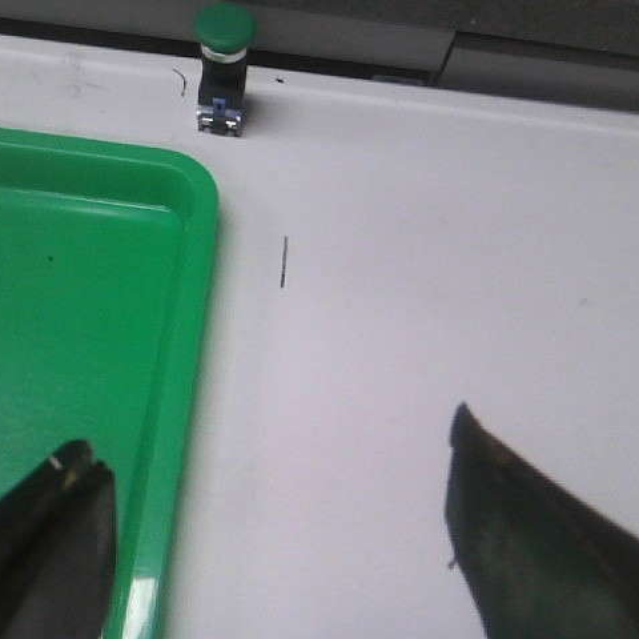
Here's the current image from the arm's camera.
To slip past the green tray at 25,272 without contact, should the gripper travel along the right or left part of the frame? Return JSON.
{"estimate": "right"}
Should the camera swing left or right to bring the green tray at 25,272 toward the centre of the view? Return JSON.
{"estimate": "left"}
